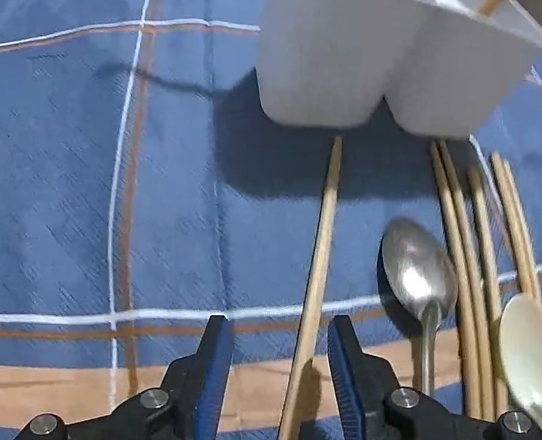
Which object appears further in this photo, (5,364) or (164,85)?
(164,85)

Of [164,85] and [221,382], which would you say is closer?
[221,382]

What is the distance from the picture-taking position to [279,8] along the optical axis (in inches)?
5.63

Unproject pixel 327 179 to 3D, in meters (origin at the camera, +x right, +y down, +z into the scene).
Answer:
(0.028, -0.020, 0.183)

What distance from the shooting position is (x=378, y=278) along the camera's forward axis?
16.3 cm

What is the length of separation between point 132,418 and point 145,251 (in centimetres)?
8.6

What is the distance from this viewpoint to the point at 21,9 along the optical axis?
226 millimetres

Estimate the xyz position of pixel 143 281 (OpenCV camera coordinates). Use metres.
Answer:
(-0.051, 0.024, 0.142)

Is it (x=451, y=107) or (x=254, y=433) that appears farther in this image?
(x=451, y=107)

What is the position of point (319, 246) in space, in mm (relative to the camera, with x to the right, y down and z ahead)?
(21, 12, 164)

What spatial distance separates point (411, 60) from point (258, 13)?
0.146 metres

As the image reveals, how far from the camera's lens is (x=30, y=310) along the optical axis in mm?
126

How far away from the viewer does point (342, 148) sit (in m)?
0.197

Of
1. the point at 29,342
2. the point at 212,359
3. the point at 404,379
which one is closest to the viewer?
the point at 212,359

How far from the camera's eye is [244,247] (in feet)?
0.521

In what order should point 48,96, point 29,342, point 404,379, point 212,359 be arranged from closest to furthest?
point 212,359, point 29,342, point 404,379, point 48,96

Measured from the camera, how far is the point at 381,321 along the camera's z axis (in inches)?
5.99

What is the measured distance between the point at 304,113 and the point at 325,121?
0.013 m

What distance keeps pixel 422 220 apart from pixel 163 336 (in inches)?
5.40

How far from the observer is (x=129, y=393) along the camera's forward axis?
119 mm

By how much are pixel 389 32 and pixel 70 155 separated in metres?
0.159

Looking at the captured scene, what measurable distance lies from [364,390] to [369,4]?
0.136 m

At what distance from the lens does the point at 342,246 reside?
0.551 ft
